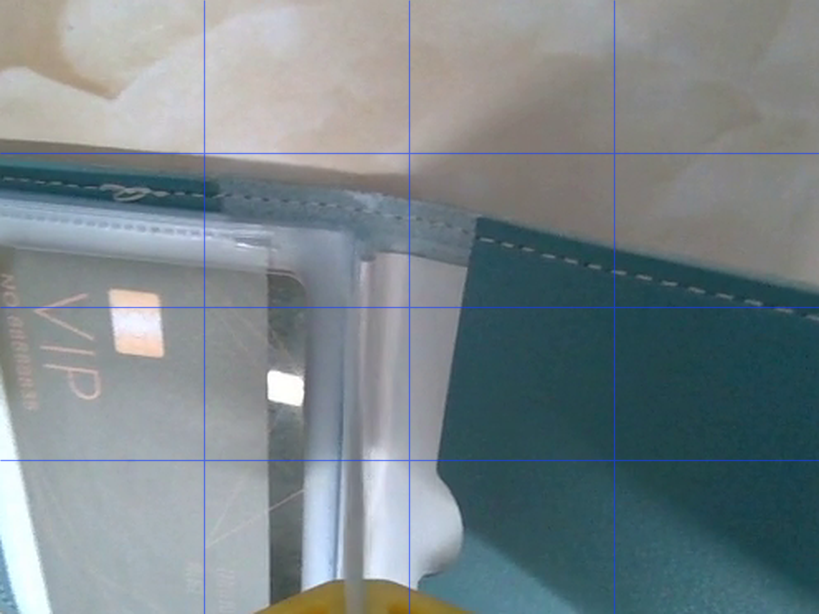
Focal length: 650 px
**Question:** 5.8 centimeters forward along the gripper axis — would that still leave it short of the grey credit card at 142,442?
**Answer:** no

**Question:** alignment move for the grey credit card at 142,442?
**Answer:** left: 3.8 centimeters; up: 1.1 centimeters

